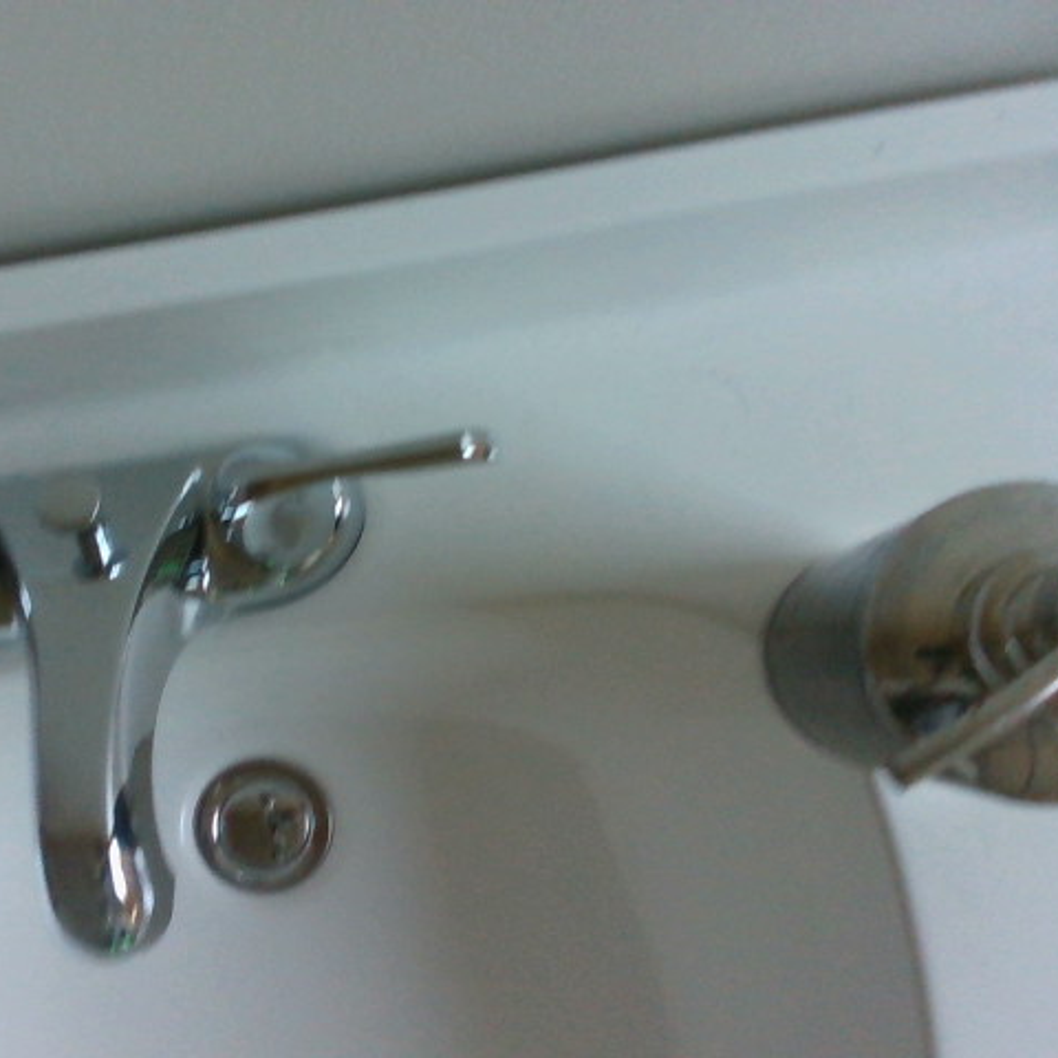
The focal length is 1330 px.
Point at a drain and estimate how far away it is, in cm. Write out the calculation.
Pixel: (263, 814)
Edge pixels: (216, 778), (309, 871)
Span in the image = sqrt((309 - 216)^2 + (871 - 778)^2) = 132 px
True span ≈ 3.7 cm
Depth = focal length * true span / span in the image = 1330 * 3.7 / 132 = 37.3 cm
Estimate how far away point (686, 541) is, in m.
0.380
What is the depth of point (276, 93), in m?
0.297
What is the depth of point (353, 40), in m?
0.281
